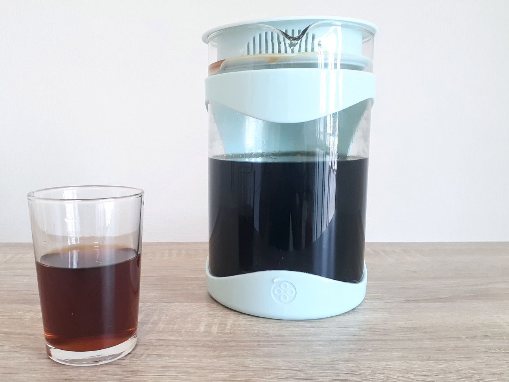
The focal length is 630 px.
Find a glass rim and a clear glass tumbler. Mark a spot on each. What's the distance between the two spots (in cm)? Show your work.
Glass rim: pixel (113, 197), depth ≈ 39.6 cm
Clear glass tumbler: pixel (88, 270), depth ≈ 39.1 cm
Gap in the image plane ≈ 4.7 cm
Depth gap = 39.6 - 39.1 = 0.5 cm
Distance = sqrt(gap in the image plane^2 + depth gap^2) = sqrt(4.7^2 + 0.5^2) = 4.7 cm
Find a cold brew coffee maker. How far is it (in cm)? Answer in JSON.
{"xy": [289, 165], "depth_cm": 45.3}
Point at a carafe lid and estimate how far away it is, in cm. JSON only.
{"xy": [290, 37], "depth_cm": 44.2}
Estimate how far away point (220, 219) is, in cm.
48.9
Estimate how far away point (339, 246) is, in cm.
46.9
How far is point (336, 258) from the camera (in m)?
0.47
